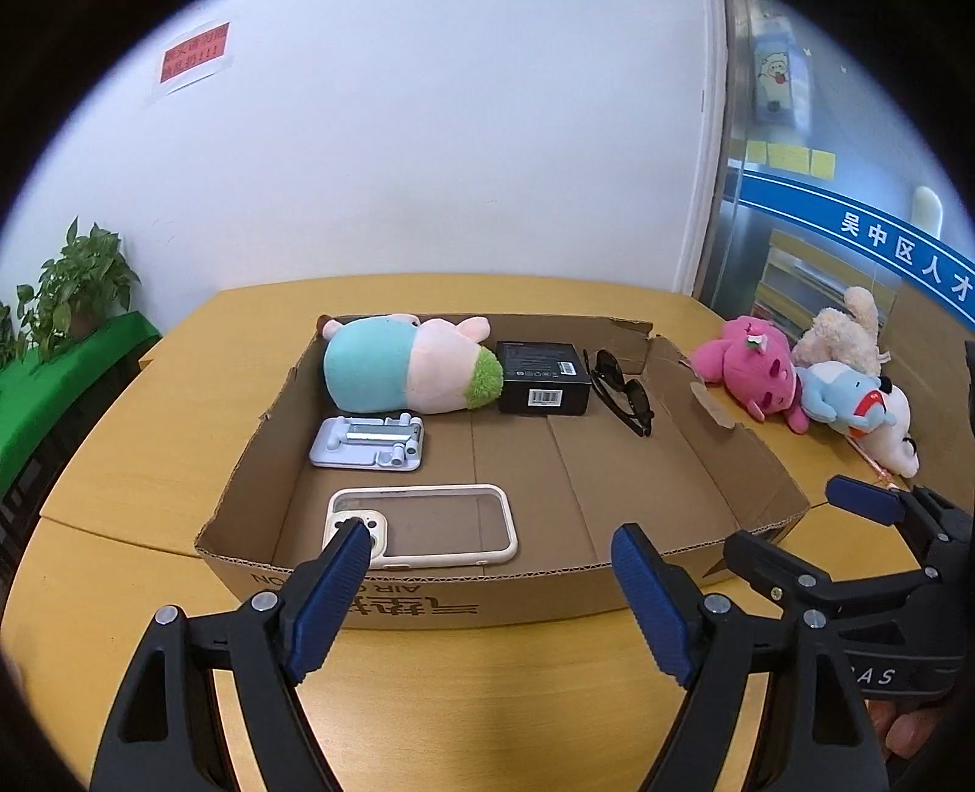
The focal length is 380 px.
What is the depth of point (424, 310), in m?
0.670
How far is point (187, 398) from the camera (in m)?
0.410
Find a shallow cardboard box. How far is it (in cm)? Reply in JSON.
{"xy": [476, 599], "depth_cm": 19.5}
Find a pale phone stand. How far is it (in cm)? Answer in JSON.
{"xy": [368, 442], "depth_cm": 34.0}
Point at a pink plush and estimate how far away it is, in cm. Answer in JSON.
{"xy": [756, 372], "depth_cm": 44.0}
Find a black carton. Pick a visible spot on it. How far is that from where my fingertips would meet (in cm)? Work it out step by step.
Where the fingertips would meet: pixel (488, 519), depth ≈ 13.1 cm
Black carton: pixel (543, 378), depth ≈ 40.2 cm
Forward = object depth − fingertip depth = 40.2 − 13.1 = 27.1 cm
Right of the fingertips ≈ 5.9 cm
Down from the fingertips ≈ -8.2 cm
Distance = √(forward² + right² + down²) = √(27.1² + 5.9² + (-8.2)²) = 28.9 cm
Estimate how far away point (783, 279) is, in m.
0.679
